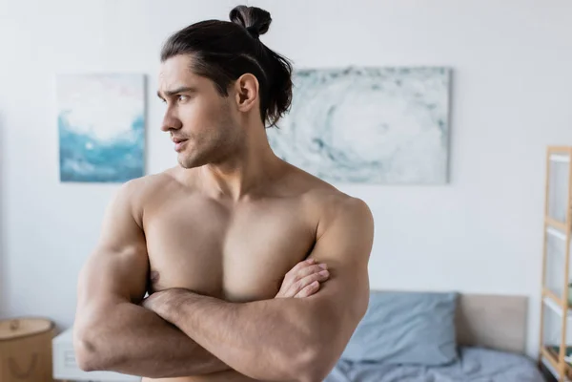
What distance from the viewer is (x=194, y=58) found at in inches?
44.4

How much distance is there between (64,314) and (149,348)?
2645 millimetres

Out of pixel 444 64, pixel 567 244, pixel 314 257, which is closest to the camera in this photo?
pixel 314 257

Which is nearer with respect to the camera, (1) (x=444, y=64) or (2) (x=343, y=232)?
(2) (x=343, y=232)

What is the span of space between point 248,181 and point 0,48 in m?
2.79

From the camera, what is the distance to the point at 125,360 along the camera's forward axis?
1.12 metres

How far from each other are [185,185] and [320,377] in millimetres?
499

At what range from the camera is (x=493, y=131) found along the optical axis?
10.3ft

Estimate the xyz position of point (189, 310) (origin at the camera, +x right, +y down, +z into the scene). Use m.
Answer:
(-0.18, 0.22, 1.13)

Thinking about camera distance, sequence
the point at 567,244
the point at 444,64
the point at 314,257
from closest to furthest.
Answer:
the point at 314,257
the point at 567,244
the point at 444,64

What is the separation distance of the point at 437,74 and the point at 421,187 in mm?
597

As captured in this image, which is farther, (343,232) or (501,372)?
(501,372)

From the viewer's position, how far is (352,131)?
3250 millimetres

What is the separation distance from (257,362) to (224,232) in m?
0.29

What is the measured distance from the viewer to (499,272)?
3.21m

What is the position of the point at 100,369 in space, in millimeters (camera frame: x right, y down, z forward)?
(-349, 335, 1142)

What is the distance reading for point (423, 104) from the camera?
3.18m

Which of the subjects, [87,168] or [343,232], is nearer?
[343,232]

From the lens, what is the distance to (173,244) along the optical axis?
1239mm

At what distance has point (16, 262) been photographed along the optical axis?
3.53m

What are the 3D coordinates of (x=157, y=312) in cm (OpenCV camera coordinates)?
(-25, 23, 116)

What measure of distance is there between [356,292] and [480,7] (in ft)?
7.96

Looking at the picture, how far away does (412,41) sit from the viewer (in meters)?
3.18
